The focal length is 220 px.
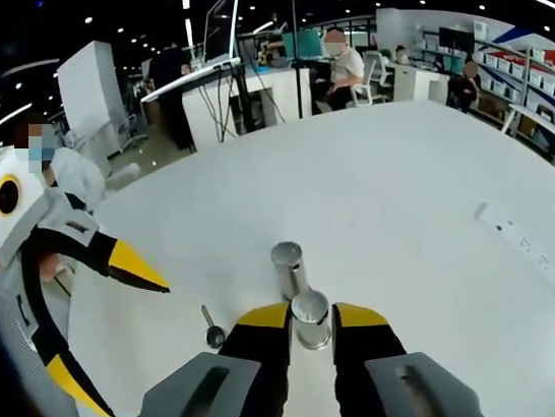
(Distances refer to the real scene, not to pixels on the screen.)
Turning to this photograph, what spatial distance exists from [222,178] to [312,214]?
0.558 feet

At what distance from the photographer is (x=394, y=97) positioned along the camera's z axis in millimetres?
2725

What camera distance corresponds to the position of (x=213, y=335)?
0.10 m

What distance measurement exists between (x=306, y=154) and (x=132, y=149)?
159.48 inches

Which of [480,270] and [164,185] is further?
[164,185]

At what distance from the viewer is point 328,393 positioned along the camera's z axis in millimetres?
107

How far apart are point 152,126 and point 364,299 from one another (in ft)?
14.64

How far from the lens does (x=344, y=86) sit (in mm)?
1871

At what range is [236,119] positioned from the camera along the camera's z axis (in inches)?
79.97

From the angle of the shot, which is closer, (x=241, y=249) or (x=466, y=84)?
(x=241, y=249)

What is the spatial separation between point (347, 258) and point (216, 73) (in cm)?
51.7

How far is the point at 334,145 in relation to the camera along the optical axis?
37.4cm

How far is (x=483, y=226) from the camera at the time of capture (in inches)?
7.07

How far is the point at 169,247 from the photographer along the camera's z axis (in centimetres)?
24.2

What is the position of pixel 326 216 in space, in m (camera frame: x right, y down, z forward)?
(0.056, 0.009, 0.242)

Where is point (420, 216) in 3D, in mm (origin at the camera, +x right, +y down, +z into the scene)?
(169, 9, 217)

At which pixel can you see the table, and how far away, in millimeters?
(410, 225), 210 millimeters

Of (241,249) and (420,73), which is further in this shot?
(420,73)
